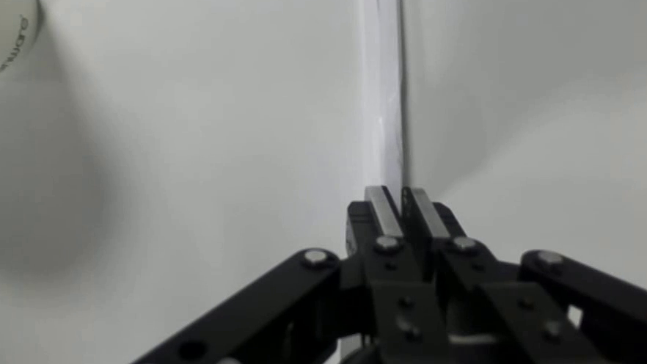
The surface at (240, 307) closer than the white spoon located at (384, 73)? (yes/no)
Yes
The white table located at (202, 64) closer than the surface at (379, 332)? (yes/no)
No
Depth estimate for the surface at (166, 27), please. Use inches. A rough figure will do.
Depth: 7 inches.
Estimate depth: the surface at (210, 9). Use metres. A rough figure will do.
Its depth is about 0.18 metres.
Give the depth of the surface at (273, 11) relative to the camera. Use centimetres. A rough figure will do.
The camera is 17 centimetres from the surface at (273, 11).
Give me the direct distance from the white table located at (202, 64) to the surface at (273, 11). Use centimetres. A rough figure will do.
My estimate is 3 centimetres.
